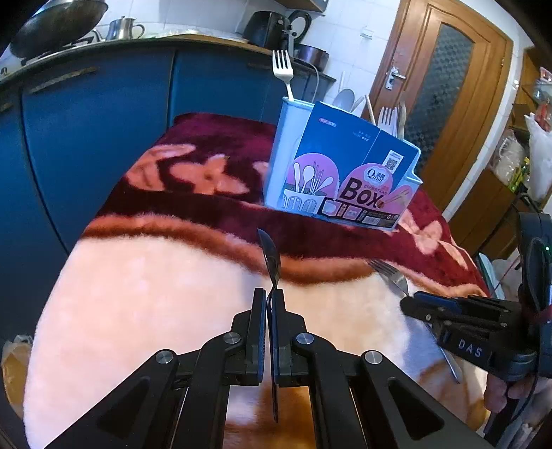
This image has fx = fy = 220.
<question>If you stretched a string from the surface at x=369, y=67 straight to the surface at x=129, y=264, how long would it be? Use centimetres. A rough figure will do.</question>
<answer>Looks like 163 centimetres.</answer>
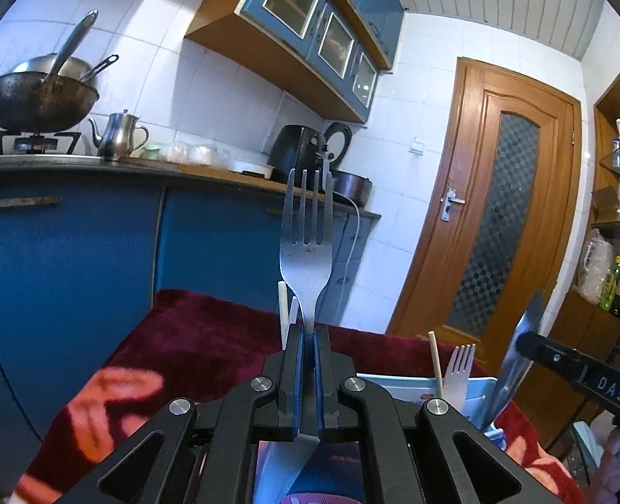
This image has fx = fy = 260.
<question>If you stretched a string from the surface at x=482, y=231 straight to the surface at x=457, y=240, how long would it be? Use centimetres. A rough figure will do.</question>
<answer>Looks like 16 centimetres.</answer>
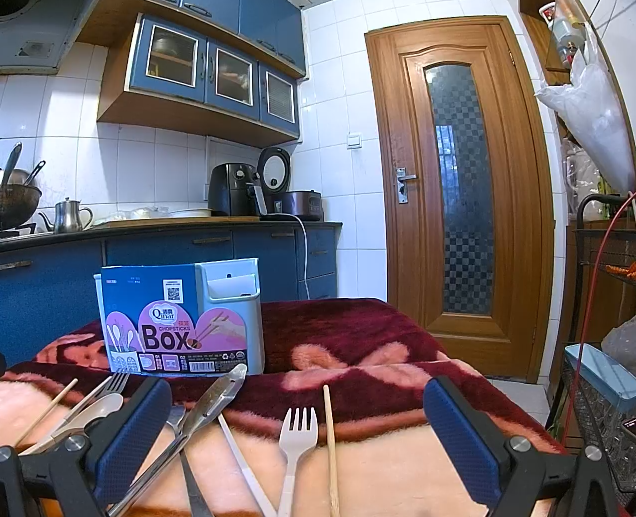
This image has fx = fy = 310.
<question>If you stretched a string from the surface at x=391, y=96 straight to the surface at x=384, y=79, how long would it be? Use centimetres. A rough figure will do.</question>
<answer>Looks like 12 centimetres.</answer>
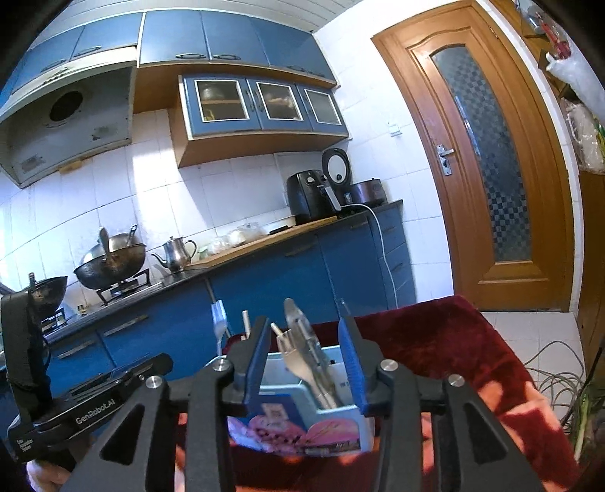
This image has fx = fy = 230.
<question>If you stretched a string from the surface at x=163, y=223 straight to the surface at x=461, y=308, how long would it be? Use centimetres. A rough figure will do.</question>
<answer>Looks like 121 centimetres.</answer>
